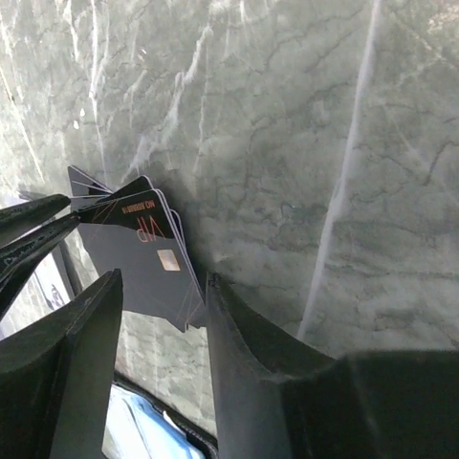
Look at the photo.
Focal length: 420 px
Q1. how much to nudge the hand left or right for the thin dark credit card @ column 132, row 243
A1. 0.5 inches to the left, more or less.

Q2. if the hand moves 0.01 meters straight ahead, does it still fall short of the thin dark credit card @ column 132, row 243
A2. yes

